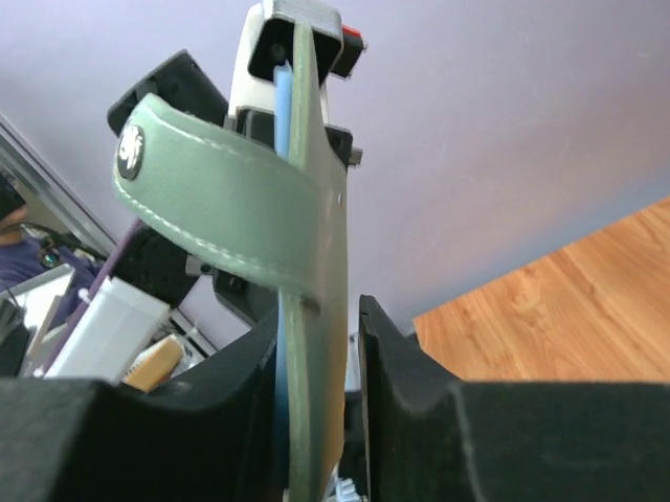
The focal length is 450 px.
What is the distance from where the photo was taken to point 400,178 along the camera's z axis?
0.676 meters

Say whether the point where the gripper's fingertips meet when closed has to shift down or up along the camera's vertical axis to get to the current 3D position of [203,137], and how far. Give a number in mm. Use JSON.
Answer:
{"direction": "up", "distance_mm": 40}

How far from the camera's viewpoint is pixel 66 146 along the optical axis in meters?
0.625

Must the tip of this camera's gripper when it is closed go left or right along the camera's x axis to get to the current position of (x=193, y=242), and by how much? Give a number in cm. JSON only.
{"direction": "left", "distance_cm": 2.6}

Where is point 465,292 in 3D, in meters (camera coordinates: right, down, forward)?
(0.227, 0.072, 0.776)

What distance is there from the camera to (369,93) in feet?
2.021

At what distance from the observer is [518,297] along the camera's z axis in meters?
0.676

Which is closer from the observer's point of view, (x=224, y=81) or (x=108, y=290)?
(x=108, y=290)

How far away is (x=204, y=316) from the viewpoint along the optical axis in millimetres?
767

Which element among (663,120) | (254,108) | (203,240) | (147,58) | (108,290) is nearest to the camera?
(203,240)

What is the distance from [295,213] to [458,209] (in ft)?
2.130

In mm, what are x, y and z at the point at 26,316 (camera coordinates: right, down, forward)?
(-374, 79, 554)

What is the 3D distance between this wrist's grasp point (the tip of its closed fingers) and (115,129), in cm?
22.8

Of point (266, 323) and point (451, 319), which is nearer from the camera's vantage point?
point (266, 323)

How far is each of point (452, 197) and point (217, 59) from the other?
38.9 centimetres

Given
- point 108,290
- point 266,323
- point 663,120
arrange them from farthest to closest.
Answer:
point 663,120
point 108,290
point 266,323

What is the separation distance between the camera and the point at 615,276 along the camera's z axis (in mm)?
610

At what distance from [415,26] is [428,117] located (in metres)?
0.120

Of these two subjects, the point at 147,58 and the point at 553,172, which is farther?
the point at 553,172

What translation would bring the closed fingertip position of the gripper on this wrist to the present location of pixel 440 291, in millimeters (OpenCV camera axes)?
(183, 51, 624)

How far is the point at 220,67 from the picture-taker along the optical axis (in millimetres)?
586

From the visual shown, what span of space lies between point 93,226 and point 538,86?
2.187ft

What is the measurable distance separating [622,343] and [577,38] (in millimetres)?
405

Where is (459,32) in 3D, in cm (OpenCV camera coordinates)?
(16.4, -28.8, 58.4)

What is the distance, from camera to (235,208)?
0.085m

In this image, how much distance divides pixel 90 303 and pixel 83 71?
38.3 centimetres

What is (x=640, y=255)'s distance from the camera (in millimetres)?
614
